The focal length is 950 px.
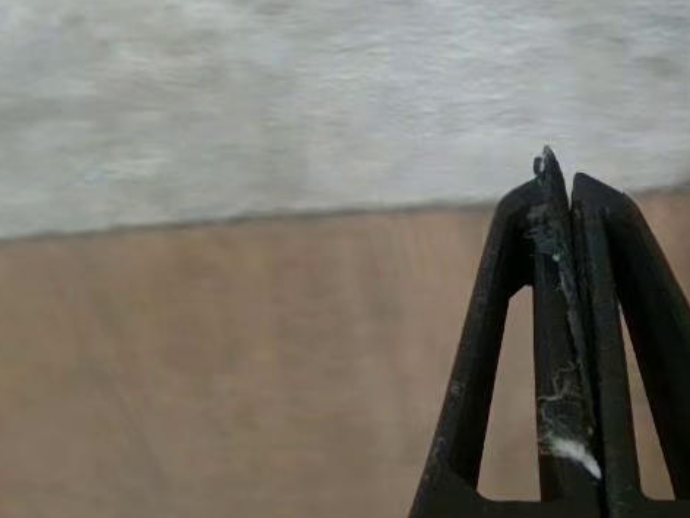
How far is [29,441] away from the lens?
0.607 metres

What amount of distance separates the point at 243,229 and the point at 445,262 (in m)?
0.109

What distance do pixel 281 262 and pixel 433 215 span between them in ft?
0.289

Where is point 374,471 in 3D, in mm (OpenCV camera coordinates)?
(20, 128, 578)

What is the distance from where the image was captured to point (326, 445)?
575mm

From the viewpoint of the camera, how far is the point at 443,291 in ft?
1.713

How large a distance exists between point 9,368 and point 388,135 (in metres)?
0.272

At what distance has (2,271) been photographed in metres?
0.559

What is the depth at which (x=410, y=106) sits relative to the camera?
471 millimetres

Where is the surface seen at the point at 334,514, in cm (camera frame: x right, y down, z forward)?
(-0.5, 15.8, 59.6)

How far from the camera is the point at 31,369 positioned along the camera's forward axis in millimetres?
585

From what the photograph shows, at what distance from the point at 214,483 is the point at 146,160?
21.0 cm

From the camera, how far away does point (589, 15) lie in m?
0.437

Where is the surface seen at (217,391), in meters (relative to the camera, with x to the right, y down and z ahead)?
(-0.072, 0.077, 0.572)

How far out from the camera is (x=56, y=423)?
23.58 inches

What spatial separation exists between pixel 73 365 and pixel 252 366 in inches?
4.13

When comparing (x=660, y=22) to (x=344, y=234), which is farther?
(x=344, y=234)

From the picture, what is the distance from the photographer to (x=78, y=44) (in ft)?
1.609

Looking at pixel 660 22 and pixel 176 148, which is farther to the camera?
pixel 176 148

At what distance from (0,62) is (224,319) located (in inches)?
6.87
